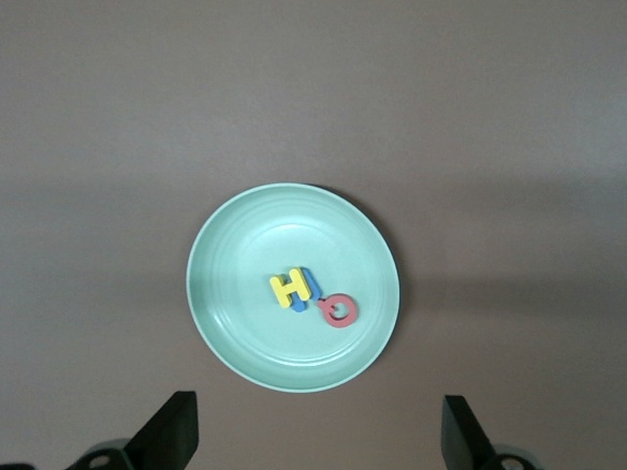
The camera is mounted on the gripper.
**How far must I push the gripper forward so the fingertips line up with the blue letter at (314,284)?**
23.2cm.

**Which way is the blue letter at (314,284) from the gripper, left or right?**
Left.

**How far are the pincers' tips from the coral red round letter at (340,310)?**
23.6cm.

